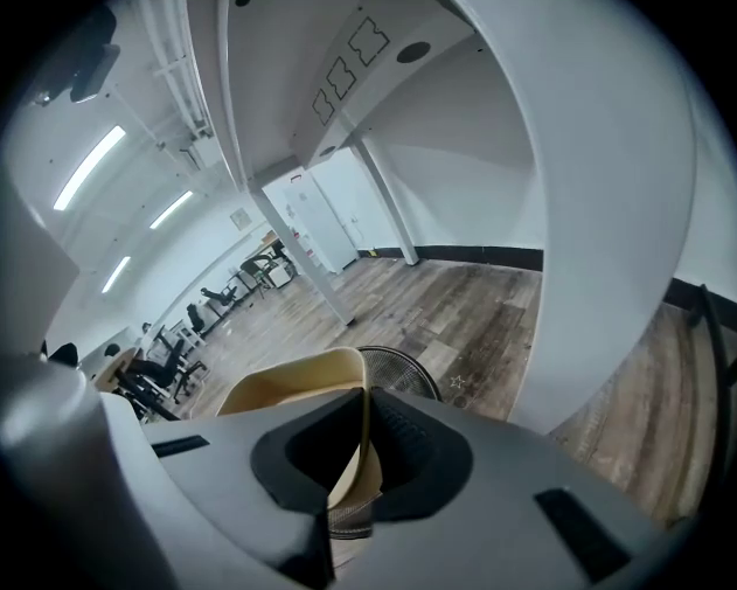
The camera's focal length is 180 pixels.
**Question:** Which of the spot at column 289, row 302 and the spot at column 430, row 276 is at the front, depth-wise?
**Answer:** The spot at column 430, row 276, by the look of it.

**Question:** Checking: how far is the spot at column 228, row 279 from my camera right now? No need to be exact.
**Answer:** Approximately 436 centimetres.

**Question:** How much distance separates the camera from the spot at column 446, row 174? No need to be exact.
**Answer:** It's 55 centimetres away.

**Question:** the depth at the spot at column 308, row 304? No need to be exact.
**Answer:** The spot at column 308, row 304 sits about 137 centimetres away.

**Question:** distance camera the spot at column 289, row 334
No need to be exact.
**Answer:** Its depth is about 111 centimetres.

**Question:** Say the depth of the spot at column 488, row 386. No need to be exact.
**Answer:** The camera is 33 centimetres from the spot at column 488, row 386.

